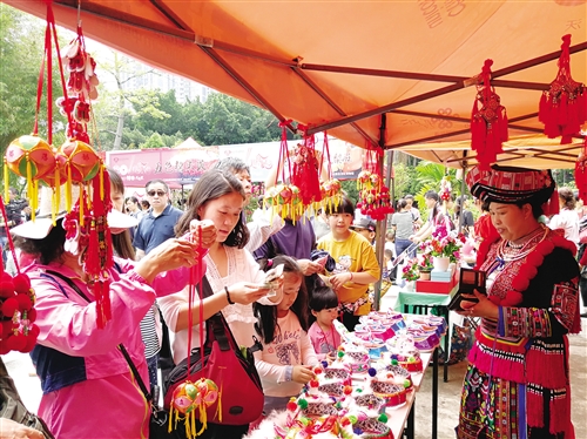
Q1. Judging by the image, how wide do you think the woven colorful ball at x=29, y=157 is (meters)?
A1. 0.078

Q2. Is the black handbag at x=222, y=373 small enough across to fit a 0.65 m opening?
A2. yes

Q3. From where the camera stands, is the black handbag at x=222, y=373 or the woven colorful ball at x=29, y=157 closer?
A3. woven colorful ball

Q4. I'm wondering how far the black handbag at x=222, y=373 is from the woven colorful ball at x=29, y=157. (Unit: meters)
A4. 0.839

